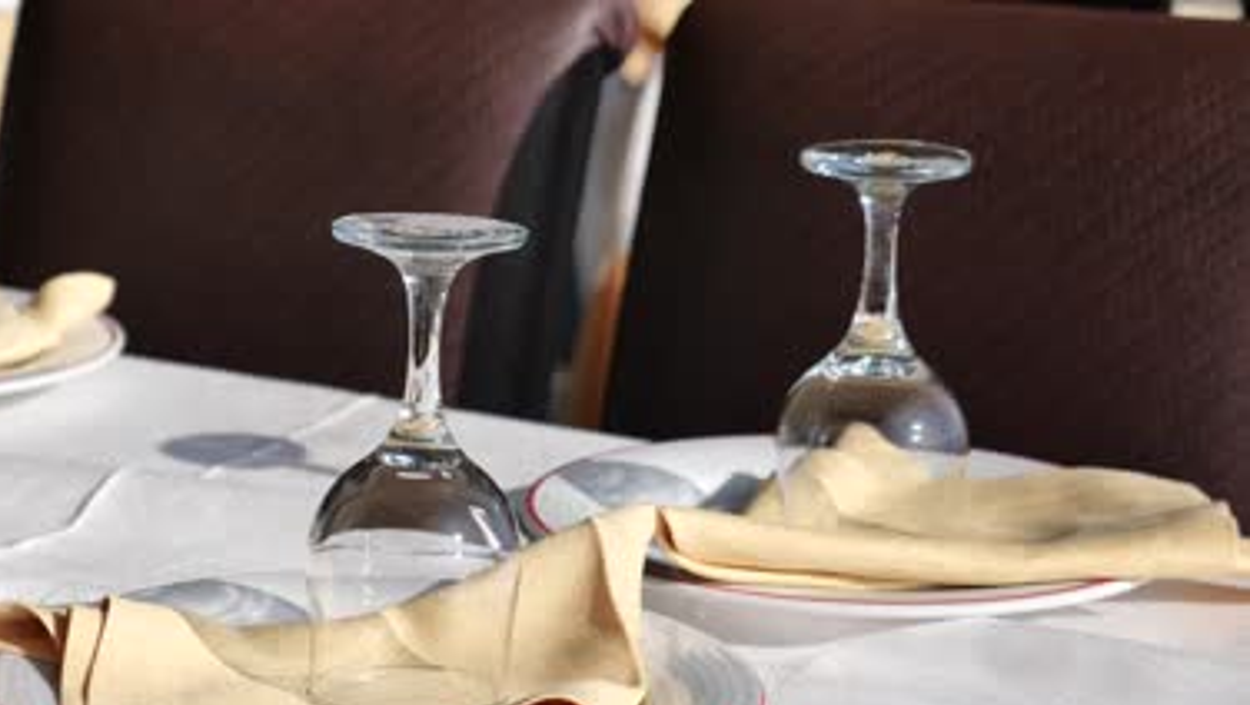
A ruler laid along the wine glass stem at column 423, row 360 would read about 0.06 m.
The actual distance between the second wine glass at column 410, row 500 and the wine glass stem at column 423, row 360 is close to 0.05 m.
